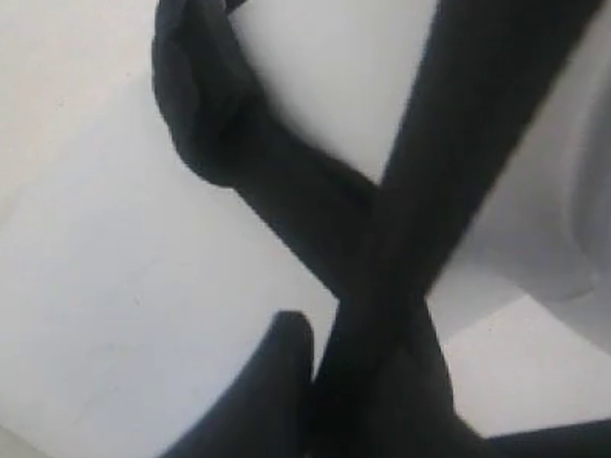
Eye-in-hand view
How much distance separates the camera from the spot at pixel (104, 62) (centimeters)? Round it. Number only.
33
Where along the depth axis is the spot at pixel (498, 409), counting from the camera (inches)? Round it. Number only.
14
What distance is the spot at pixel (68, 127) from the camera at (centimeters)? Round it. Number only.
31
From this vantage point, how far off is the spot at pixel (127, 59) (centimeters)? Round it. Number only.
34
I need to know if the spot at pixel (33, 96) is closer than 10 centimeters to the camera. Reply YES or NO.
NO
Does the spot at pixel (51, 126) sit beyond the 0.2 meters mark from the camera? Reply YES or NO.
YES
